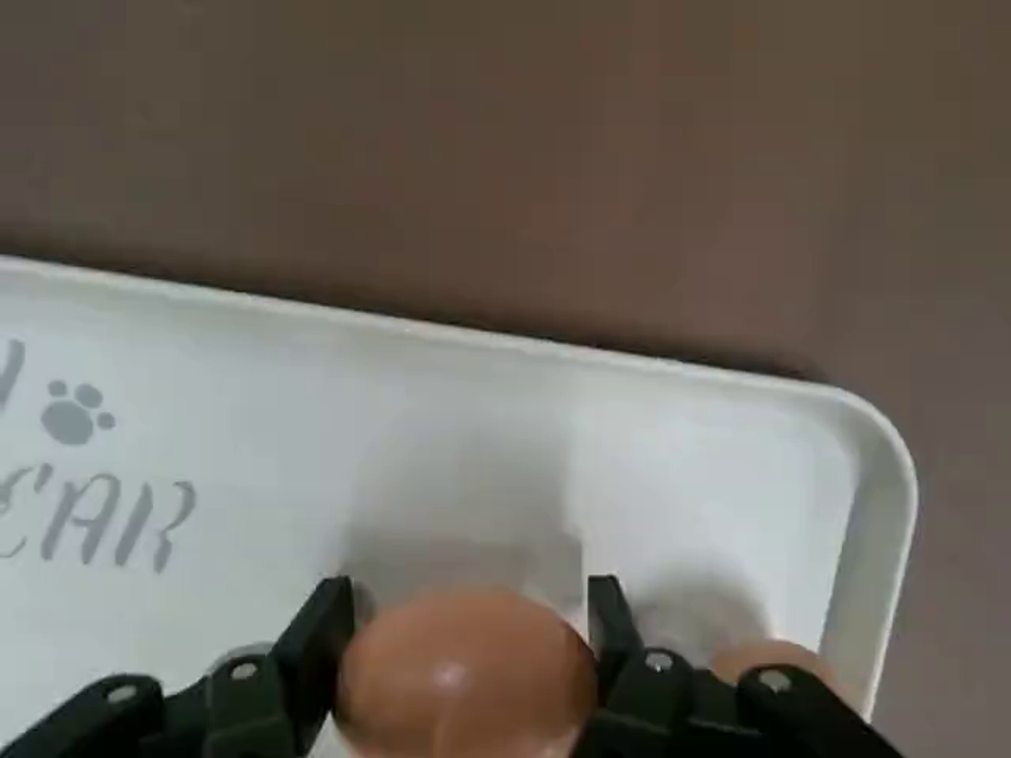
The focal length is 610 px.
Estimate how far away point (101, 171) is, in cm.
14.0
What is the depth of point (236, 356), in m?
0.15
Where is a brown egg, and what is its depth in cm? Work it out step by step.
Position in the image: (463, 681)
Endpoints: (340, 673), (593, 673)
Apparent size = 593 - 340 = 253 px
Real size ~ 5.2 cm
Distance = focal length * real size / apparent size = 610 * 5.2 / 253 = 12.5 cm
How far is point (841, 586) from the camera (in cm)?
17.0
